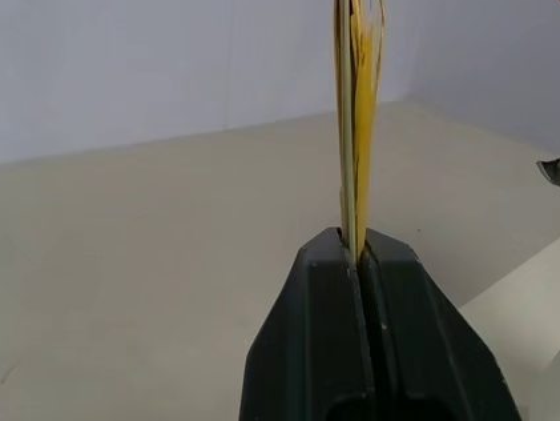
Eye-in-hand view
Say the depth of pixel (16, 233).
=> 16.0 inches
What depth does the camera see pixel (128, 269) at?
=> 15.0 inches
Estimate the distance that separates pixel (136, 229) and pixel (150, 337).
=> 5.3 inches
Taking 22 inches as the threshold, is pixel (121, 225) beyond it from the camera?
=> no
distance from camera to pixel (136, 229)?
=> 17.1 inches
